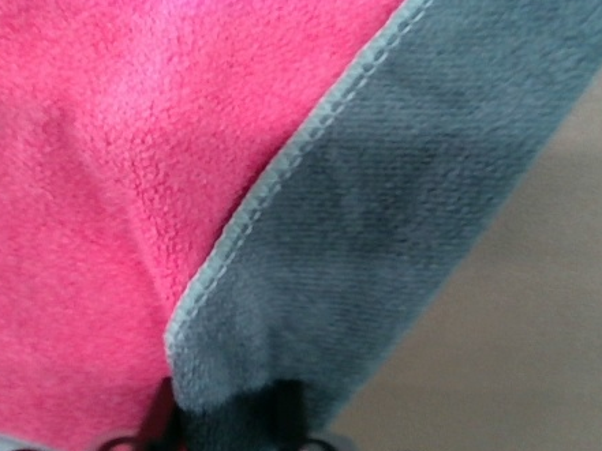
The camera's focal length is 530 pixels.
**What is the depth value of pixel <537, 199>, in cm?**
15.1 cm

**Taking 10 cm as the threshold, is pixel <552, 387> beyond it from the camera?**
Yes

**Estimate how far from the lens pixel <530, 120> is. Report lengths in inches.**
5.4 in

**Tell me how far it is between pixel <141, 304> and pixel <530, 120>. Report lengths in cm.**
11.3 cm

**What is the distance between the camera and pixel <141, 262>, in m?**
0.141 m

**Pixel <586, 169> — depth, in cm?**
15.0 cm

